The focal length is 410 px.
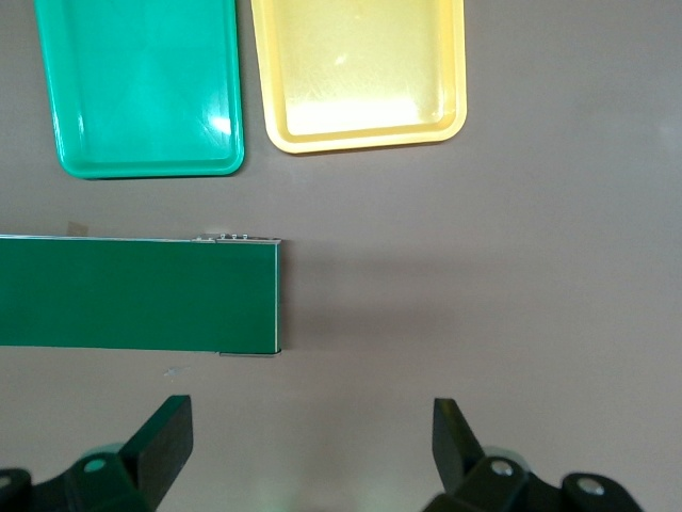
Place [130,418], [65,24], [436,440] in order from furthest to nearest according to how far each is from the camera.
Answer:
1. [130,418]
2. [65,24]
3. [436,440]

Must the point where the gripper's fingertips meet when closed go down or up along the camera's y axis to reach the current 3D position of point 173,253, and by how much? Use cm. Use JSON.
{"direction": "up", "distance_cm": 6.5}

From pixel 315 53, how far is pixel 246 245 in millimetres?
272

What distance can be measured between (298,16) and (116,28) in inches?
9.57

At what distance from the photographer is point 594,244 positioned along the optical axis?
23.46 inches

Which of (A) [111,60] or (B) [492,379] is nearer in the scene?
(A) [111,60]

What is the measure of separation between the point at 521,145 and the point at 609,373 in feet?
1.243

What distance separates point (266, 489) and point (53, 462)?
348 mm

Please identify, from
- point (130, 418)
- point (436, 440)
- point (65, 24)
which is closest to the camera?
point (436, 440)

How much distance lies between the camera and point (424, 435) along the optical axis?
0.652 meters

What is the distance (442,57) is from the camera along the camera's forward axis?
545 millimetres

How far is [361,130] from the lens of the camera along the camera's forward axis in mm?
566

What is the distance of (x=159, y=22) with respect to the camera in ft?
1.775

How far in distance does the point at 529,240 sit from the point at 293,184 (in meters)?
0.348

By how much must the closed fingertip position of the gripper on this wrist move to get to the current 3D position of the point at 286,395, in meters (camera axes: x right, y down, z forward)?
(-0.079, 0.154, 0.477)

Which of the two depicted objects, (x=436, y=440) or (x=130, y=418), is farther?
(x=130, y=418)

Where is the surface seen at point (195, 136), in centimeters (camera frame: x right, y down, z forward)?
(-20.5, -16.8, 56.8)

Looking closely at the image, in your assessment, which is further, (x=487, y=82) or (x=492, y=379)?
(x=492, y=379)

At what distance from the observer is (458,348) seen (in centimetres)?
62.6

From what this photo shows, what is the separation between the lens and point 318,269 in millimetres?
604

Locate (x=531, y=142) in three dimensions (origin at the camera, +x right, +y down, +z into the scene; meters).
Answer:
(0.260, -0.160, 0.569)

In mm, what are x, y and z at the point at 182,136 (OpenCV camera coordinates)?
(-223, -168, 568)

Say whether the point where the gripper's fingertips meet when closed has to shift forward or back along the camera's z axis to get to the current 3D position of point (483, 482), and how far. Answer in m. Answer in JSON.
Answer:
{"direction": "back", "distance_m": 0.065}

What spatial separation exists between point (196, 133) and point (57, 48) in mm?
204

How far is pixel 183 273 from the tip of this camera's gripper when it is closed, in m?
0.424

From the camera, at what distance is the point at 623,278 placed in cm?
60.5

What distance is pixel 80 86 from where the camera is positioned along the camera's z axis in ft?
1.826
